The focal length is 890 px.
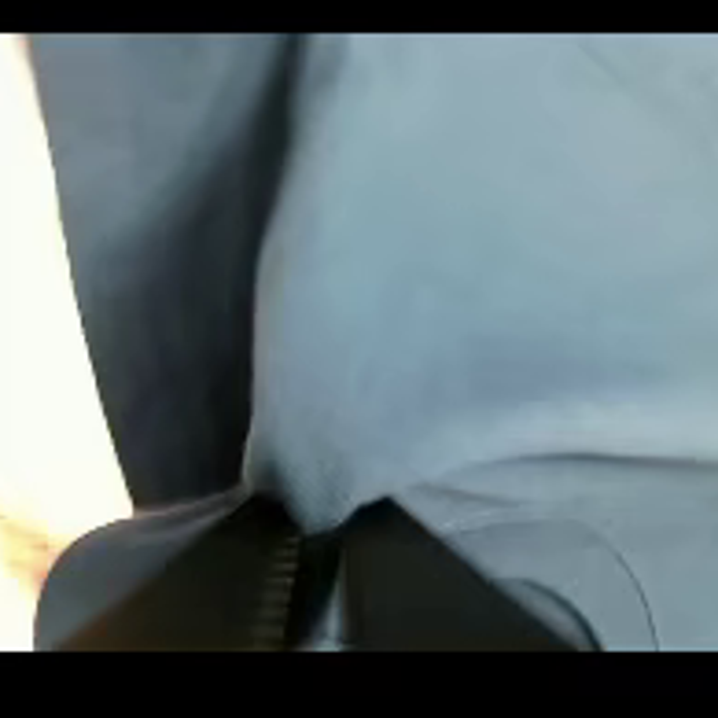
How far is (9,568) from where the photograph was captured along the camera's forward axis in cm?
21.7

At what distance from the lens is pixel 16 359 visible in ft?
0.691

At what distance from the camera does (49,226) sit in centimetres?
20.8

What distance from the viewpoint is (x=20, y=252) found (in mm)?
207

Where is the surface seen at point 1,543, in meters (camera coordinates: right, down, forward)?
(-0.089, 0.046, 0.215)

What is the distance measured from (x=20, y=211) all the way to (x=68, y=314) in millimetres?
27

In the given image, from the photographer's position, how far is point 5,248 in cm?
20.5

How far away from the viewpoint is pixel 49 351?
213mm

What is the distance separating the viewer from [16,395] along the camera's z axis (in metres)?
0.212

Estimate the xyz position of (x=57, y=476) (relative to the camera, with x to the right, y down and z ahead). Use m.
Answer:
(-0.076, 0.030, 0.219)

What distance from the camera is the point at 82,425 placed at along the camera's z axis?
22.0 centimetres

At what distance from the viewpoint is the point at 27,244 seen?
0.679ft

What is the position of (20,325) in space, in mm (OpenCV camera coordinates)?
(-82, -8, 210)
